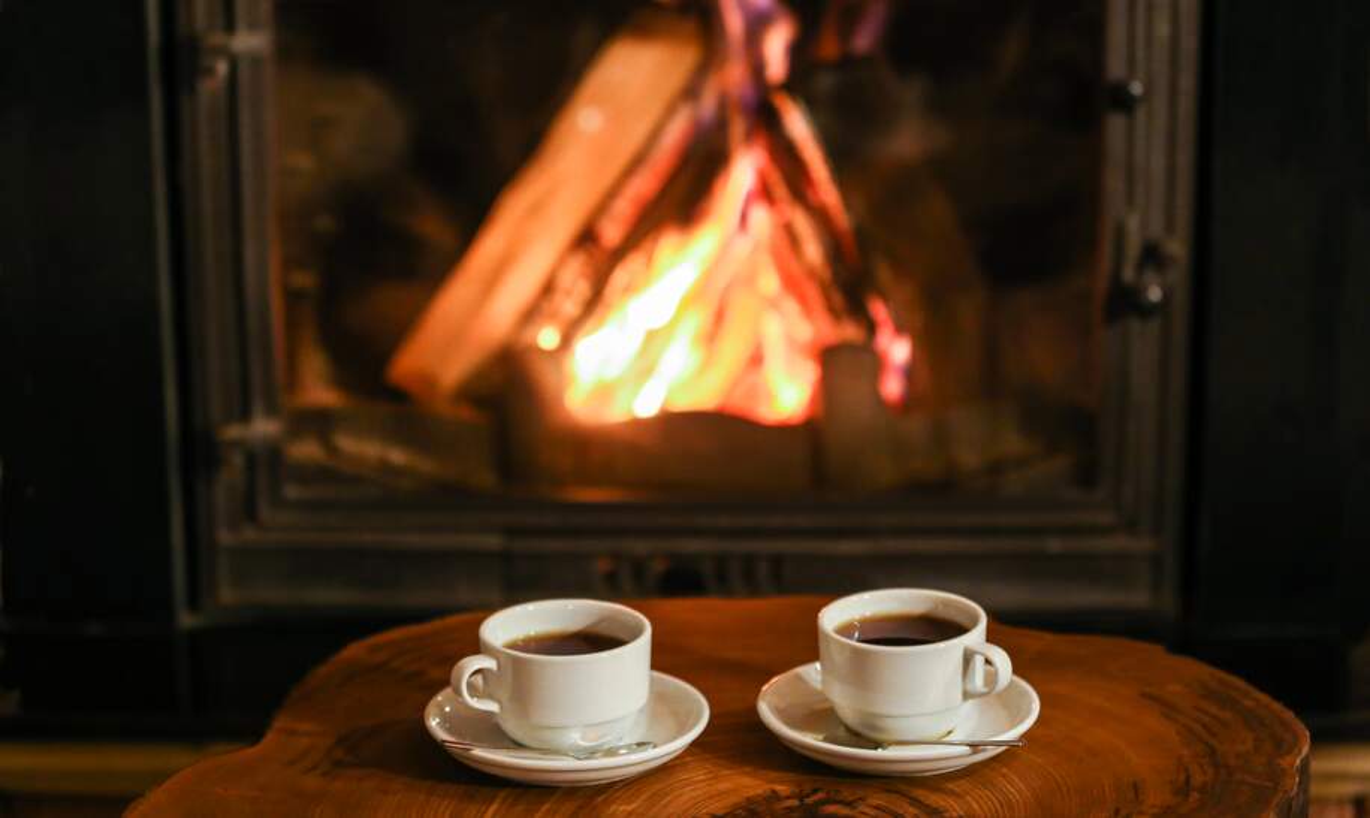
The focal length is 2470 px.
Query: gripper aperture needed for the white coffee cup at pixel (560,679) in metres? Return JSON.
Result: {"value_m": 0.10}
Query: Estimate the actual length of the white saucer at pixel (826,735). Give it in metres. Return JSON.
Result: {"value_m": 0.13}
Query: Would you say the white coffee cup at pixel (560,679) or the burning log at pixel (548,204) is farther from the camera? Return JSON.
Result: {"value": "burning log"}
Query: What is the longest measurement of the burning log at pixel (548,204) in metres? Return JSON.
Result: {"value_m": 0.35}
